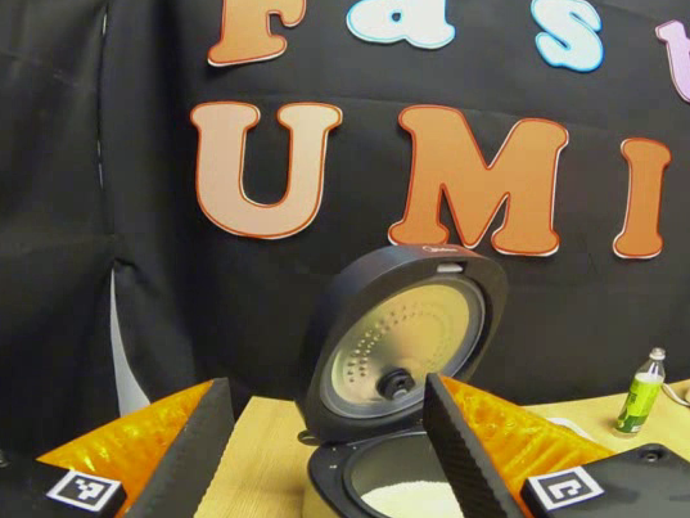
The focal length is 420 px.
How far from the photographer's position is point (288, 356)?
2.898 ft

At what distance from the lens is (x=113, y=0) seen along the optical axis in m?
0.697

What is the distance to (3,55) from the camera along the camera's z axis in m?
0.437

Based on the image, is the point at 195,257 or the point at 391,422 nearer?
the point at 391,422

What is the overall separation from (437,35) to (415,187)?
373mm

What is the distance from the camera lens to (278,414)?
2.520ft

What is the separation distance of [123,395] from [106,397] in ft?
0.256

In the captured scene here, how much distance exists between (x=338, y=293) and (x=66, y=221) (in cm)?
66.9

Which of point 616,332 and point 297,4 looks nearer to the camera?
point 297,4

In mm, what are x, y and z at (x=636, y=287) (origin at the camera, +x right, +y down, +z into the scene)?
(687, 101, 793)

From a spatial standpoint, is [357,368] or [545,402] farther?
[545,402]

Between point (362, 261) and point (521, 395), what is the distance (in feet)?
2.372

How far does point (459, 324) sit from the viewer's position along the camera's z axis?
0.434m

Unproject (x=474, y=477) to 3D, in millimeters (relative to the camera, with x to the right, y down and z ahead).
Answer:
(35, 68, 93)

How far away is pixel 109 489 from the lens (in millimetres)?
68

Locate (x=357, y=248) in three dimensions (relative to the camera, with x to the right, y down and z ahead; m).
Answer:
(0.025, -0.022, 0.806)

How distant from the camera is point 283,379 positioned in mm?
902

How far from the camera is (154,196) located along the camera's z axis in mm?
843

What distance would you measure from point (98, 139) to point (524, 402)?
121.2 centimetres

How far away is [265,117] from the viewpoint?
2.509 ft

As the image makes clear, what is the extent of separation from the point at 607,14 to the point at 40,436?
1663 mm
